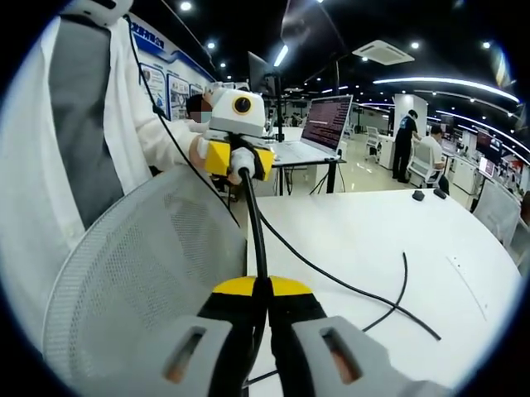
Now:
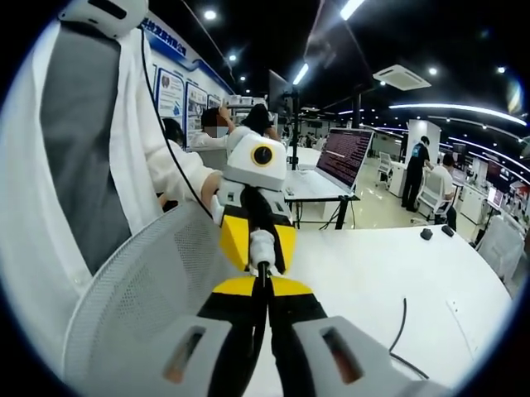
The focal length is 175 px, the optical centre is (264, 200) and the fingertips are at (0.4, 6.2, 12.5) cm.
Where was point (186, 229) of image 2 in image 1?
[176, 191]
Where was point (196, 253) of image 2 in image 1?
[186, 215]
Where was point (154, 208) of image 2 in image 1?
[145, 172]
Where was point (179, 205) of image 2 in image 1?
[168, 170]
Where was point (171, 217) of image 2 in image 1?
[160, 180]
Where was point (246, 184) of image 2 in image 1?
[229, 132]
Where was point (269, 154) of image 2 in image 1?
[248, 103]
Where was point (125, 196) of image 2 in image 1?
[118, 160]
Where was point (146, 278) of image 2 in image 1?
[136, 234]
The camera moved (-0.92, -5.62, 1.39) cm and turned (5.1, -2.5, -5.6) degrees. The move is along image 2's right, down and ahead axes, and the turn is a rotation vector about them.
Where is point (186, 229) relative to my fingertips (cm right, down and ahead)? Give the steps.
In image 1: (176, 191)
Lens distortion: too large to triangulate
Depth: about 27.7 cm
Right of the camera: about -13.4 cm
Down from the camera: about 5.0 cm
Offset = (right, down, depth) - fingertips = (-13.4, 5.0, 27.7) - (0.4, 6.2, 12.5) = (-13.8, -1.2, 15.2) cm
Would closing now pinch that exact spot? no
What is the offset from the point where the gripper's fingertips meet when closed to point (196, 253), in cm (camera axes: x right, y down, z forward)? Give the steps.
In image 1: (186, 215)
Lens distortion: too large to triangulate
Depth: about 27.8 cm
Right of the camera: about -11.9 cm
Down from the camera: about 9.2 cm
Offset = (right, down, depth) - fingertips = (-11.9, 9.2, 27.8) - (0.4, 6.2, 12.5) = (-12.3, 3.0, 15.3) cm
Would closing now pinch that exact spot? no
